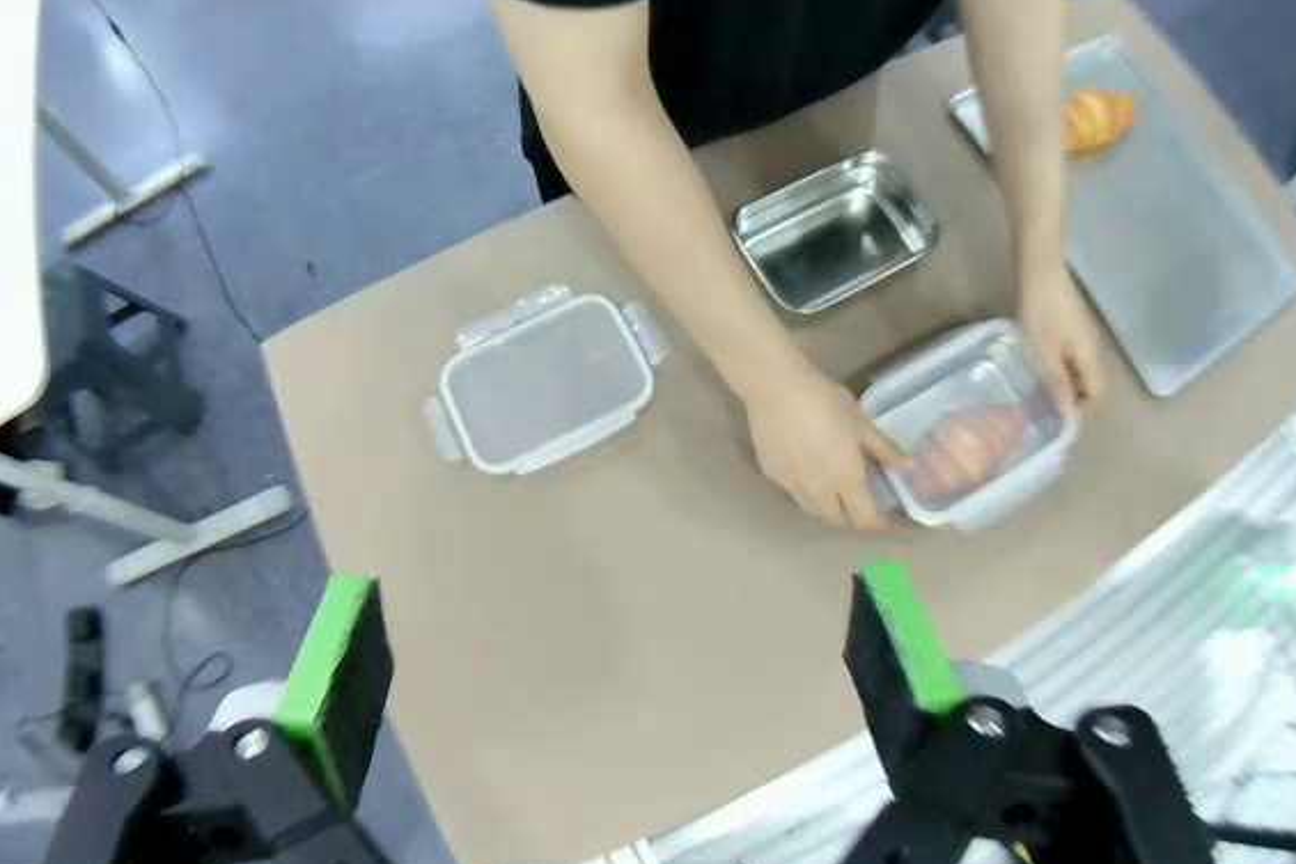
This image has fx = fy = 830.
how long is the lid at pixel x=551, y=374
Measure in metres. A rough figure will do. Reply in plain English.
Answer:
From one end to the other, the lid at pixel x=551, y=374 is roughly 0.23 m.
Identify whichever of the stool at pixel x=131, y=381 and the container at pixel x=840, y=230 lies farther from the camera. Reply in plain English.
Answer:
Of the stool at pixel x=131, y=381 and the container at pixel x=840, y=230, the one with the larger depth is the stool.
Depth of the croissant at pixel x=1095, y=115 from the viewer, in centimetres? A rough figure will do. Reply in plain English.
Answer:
Measured from the camera, the croissant at pixel x=1095, y=115 is 81 cm away.
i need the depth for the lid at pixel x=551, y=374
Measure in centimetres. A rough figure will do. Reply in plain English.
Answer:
Measured from the camera, the lid at pixel x=551, y=374 is 78 cm away.
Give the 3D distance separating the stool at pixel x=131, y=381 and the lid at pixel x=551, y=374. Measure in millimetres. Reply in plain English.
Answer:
Measured point to point, the stool at pixel x=131, y=381 and the lid at pixel x=551, y=374 are 1217 mm apart.
